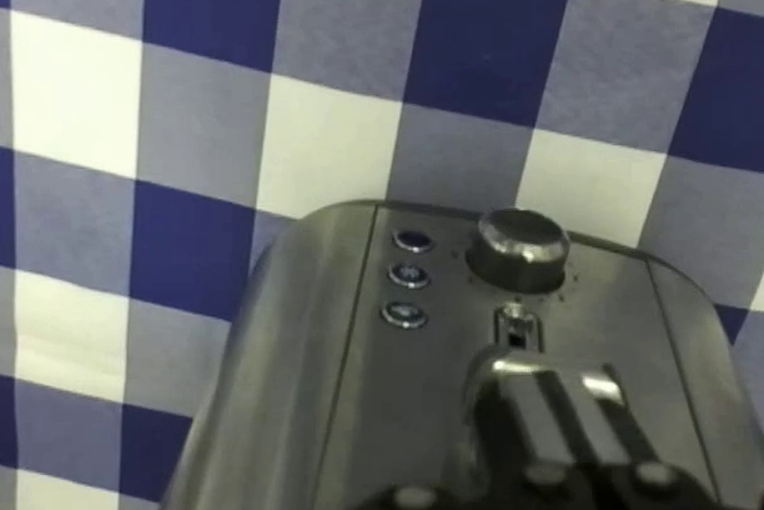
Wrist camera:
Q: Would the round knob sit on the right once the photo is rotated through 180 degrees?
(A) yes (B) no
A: B
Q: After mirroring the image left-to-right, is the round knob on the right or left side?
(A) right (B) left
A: B
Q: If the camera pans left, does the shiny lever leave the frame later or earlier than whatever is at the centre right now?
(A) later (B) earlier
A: B
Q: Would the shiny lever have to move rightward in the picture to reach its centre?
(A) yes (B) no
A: B
